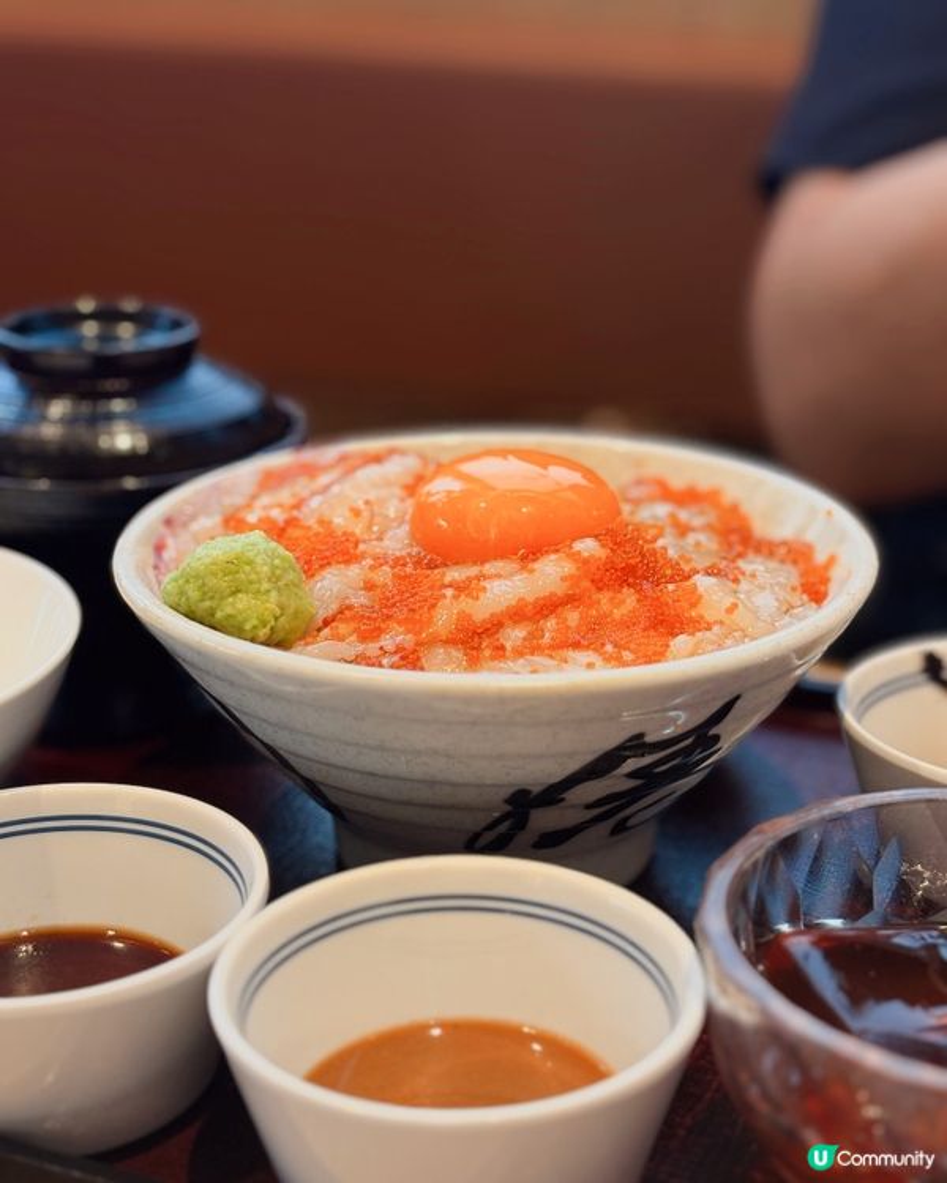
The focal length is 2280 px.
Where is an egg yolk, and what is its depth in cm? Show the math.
Pixel: (509, 505)
Edge pixels: (411, 516), (614, 494)
Apparent size = √((614 − 411)² + (516 − 494)²) = 204 px
Real size ≈ 4.3 cm
Distance from the camera = focal length × real size / apparent size = 2280 × 4.3 / 204 = 48.1 cm
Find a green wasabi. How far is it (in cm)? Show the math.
Pixel: (243, 589)
Edge pixels: (171, 574), (313, 608)
Apparent size = √((313 − 171)² + (608 − 574)²) = 146 px
Real size ≈ 2.9 cm
Distance from the camera = focal length × real size / apparent size = 2280 × 2.9 / 146 = 45.3 cm
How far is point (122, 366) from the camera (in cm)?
54.0
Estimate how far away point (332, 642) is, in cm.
45.1
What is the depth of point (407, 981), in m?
0.408
